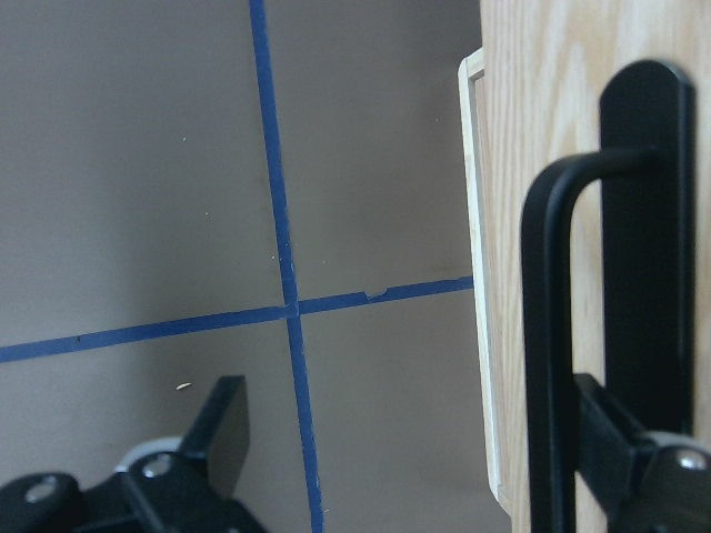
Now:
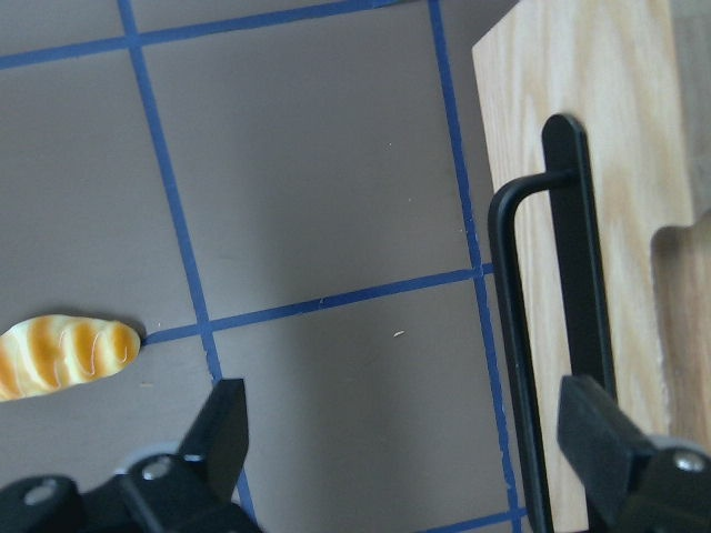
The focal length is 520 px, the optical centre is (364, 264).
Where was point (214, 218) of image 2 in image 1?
out of view
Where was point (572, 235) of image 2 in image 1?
moved
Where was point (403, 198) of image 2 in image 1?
[198, 210]
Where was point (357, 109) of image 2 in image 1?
[139, 89]
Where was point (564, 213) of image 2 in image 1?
moved
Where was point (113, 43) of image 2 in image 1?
out of view
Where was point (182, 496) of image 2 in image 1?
on the gripper
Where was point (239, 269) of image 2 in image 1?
out of view
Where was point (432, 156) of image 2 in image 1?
[240, 160]
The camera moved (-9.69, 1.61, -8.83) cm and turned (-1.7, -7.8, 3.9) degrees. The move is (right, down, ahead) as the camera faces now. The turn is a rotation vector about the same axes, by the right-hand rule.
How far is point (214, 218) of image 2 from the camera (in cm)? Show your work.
Match in image 1: out of view, so can't triangulate
Depth ≈ 42.5 cm
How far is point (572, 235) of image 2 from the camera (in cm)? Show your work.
Match in image 1: it moved, so can't triangulate
Depth ≈ 22.2 cm
